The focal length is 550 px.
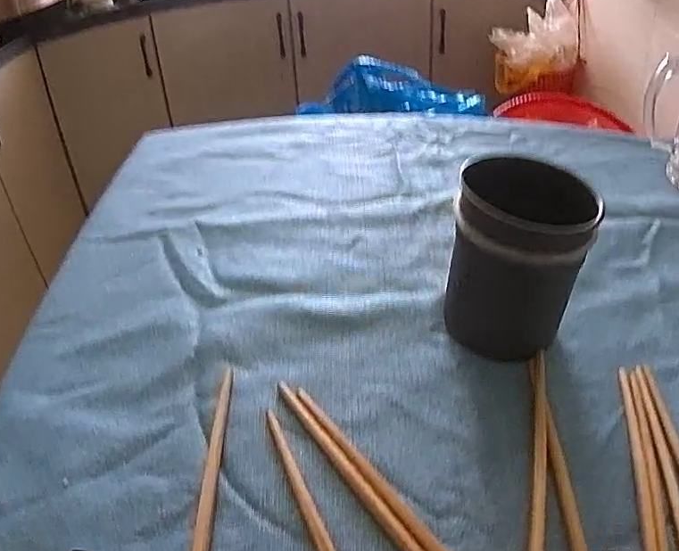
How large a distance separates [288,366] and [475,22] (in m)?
1.328

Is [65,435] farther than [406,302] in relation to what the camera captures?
No

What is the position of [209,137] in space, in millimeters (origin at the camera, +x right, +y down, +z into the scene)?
(-143, -158, 592)

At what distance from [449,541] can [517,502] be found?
4.1 cm

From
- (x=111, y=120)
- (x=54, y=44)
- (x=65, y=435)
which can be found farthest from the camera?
(x=111, y=120)

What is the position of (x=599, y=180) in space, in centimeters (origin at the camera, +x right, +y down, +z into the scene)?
(25.7, -10.6, 50.6)

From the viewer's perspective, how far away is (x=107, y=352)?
1.088 feet

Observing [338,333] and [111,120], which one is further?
[111,120]

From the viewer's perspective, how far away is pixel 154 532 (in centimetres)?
23.2

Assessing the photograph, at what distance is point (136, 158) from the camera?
0.564m

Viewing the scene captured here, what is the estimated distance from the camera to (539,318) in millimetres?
294

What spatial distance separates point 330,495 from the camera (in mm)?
249

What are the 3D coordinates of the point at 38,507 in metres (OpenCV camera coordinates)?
(-0.162, 0.115, 0.240)

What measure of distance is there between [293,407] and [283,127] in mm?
393

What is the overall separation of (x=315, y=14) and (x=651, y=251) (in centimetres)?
118.6

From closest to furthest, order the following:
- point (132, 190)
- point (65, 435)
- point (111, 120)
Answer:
point (65, 435) < point (132, 190) < point (111, 120)

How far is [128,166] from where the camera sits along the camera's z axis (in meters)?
0.549

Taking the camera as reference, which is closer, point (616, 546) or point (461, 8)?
point (616, 546)

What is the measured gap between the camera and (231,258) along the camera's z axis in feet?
1.327

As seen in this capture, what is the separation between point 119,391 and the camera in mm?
305

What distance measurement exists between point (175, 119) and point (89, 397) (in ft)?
4.421

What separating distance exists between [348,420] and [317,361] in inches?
1.87

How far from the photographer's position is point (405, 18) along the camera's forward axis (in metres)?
1.345
